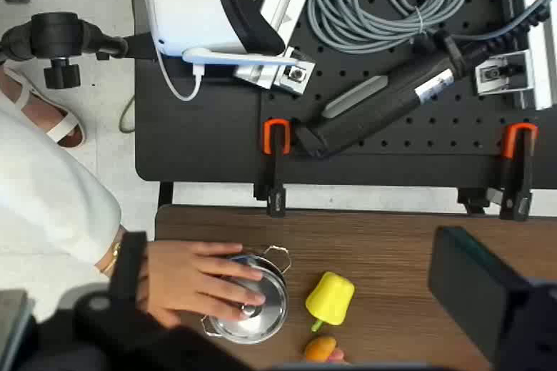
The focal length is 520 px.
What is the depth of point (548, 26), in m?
0.525
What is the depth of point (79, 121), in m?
1.335
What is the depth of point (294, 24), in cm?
52.3
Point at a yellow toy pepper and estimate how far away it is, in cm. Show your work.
Location: (328, 300)
Opposite edges: (310, 294), (345, 314)
Size in pixels = √((345 - 310)² + (314 - 294)²) = 40 px
True size ≈ 4.8 cm
Depth = focal length × true size / size in pixels = 520 × 4.8 / 40 = 62.4 cm
